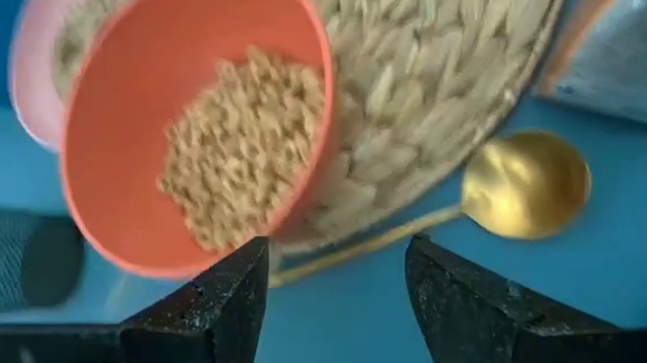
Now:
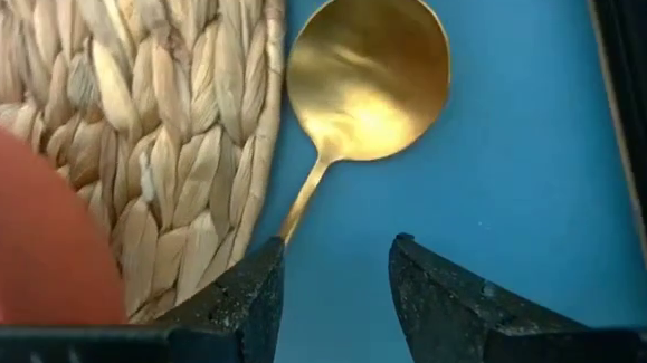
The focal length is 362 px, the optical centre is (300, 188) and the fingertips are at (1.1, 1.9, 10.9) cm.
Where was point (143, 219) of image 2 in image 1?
[343, 164]
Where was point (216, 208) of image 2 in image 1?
[382, 188]
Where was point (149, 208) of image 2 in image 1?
[350, 160]
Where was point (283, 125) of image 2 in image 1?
[449, 177]
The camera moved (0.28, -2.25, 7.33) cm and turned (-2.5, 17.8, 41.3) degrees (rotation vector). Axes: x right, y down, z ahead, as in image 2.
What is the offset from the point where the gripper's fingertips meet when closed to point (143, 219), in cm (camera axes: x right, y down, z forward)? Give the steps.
In image 1: (343, 164)
Lens distortion: small
Corrected for the turn = (343, 164) rotated by (2.5, -17.8, -41.3) degrees = (206, 165)
Shift in x = 206 − 143 = 63 px
Pixels from centre = 206 − 300 = -94 px
Depth = (focal length × move right − pixels from centre × move ahead) ÷ shift = (362 × 0.28 − (-94) × 7.33) ÷ 63 = (101.36 − (-689.02)) ÷ 63 = 790.38 ÷ 63 = 12.5 cm
Right of the camera = (x − centre x) × depth ÷ focal length = (143 − 300) × 12.5 ÷ 362 = -5.4 cm
Down from the camera = (y − centre y) × depth ÷ focal length = (219 − 188) × 12.5 ÷ 362 = 1.1 cm
Offset = (right, down, depth) − fingertips = (-5.4, 1.1, 12.5) − (1.1, 1.9, 10.9) = (-6.5, -0.8, 1.6) cm
If I closed now, would that point be between the fingertips? no
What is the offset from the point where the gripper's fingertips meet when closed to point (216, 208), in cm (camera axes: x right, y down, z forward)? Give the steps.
In image 1: (382, 188)
Lens distortion: small
Corrected for the turn = (382, 188) rotated by (2.5, -17.8, -41.3) degrees = (252, 159)
Shift in y = 159 − 208 = -49 px
Pixels from centre = 159 − 188 = -29 px
Depth = (focal length × move down − pixels from centre × move ahead) ÷ shift = (362 × (-2.25) − (-29) × 7.33) ÷ (-49) = (-814.5 − (-212.57)) ÷ (-49) = -601.93 ÷ (-49) = 12.3 cm
Right of the camera = (x − centre x) × depth ÷ focal length = (216 − 300) × 12.3 ÷ 362 = -2.9 cm
Down from the camera = (y − centre y) × depth ÷ focal length = (208 − 188) × 12.3 ÷ 362 = 0.7 cm
Offset = (right, down, depth) − fingertips = (-2.9, 0.7, 12.3) − (1.1, 1.9, 10.9) = (-4.0, -1.2, 1.4) cm
If I closed now, would that point be between the fingertips? no
